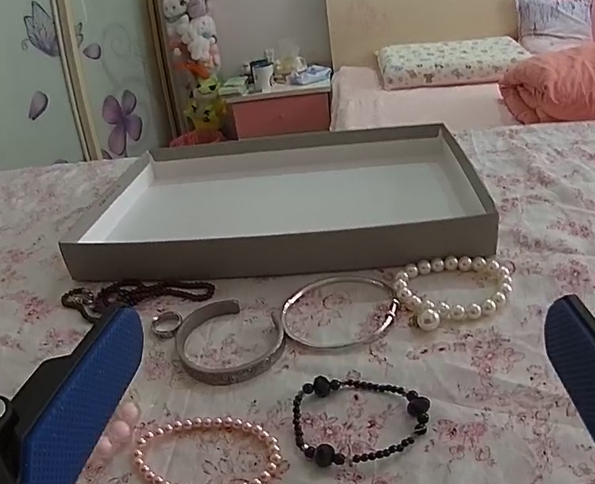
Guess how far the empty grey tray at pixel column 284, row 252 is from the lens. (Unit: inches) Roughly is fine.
Around 13 inches.
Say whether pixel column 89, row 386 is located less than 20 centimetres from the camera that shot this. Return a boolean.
True
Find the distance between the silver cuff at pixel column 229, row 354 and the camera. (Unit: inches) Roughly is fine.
Around 11 inches.
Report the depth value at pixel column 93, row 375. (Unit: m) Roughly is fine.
Around 0.09 metres.
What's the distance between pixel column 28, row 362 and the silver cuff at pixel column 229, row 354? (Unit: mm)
Around 141 millimetres.
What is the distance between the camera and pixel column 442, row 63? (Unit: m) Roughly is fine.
Around 1.81 metres.
